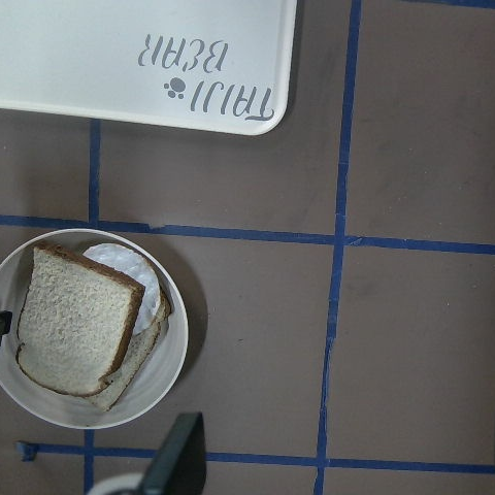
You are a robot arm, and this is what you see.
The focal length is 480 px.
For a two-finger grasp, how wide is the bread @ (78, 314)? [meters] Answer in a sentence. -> A grasp on the bread @ (78, 314) requires a jaw opening of about 0.107 m.
